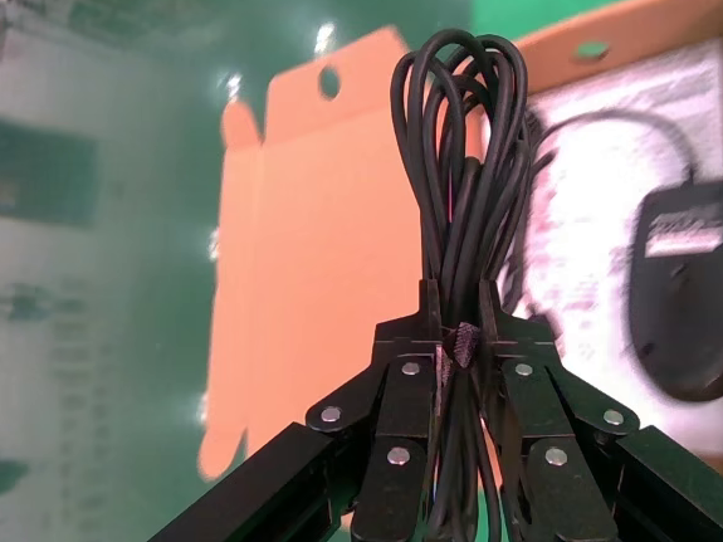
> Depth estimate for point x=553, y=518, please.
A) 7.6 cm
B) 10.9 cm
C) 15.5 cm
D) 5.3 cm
A
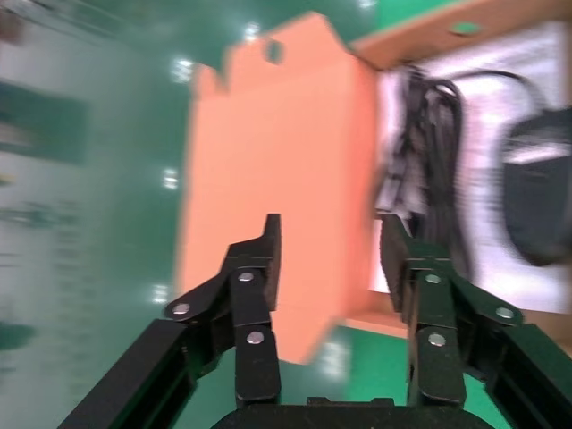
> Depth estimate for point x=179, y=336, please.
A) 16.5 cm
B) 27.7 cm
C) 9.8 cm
C
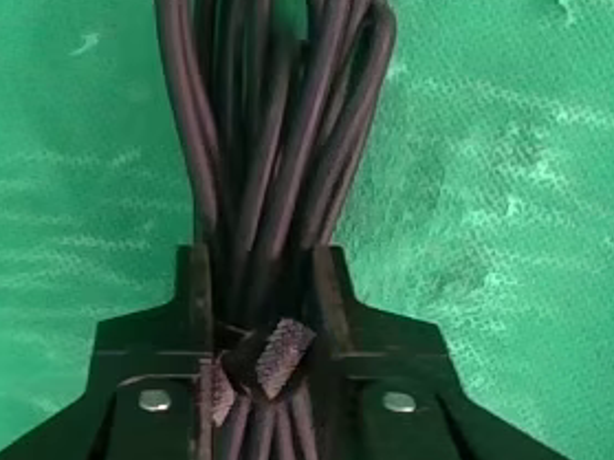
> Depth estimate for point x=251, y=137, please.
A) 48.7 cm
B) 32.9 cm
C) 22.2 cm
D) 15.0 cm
D
